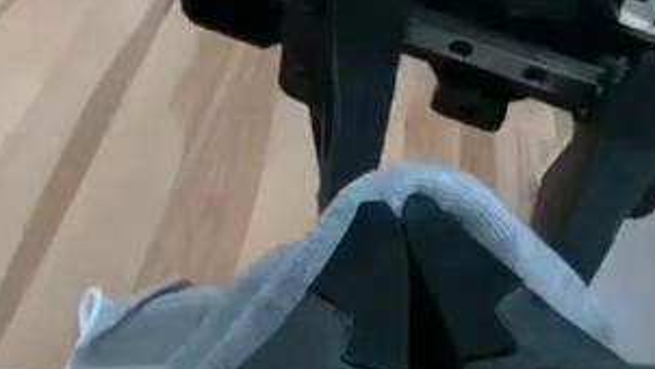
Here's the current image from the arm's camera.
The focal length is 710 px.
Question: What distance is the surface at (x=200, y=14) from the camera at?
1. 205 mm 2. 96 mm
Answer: 1. 205 mm

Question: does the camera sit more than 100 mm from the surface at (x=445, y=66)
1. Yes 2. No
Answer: 1. Yes

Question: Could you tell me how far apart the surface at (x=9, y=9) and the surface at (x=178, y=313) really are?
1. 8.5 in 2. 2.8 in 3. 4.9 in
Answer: 1. 8.5 in

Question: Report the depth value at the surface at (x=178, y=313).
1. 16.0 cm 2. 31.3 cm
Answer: 2. 31.3 cm

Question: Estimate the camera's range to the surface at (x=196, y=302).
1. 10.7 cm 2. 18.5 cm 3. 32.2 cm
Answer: 3. 32.2 cm

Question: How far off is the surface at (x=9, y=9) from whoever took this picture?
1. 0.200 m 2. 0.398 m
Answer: 2. 0.398 m

